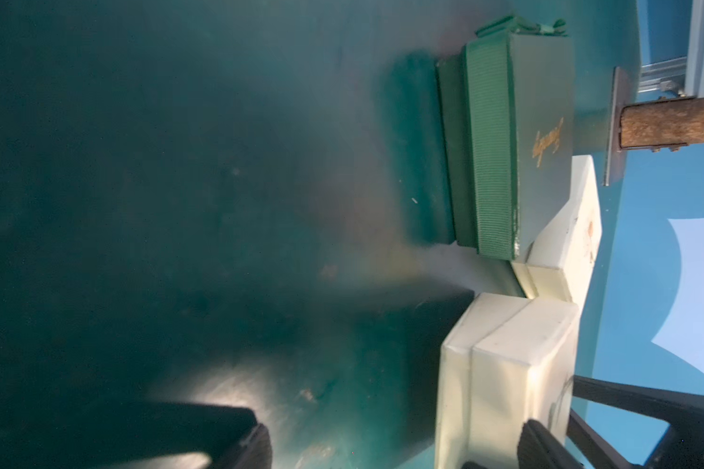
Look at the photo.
fingertips to the closed green box at 490,146 - 10 centimeters.
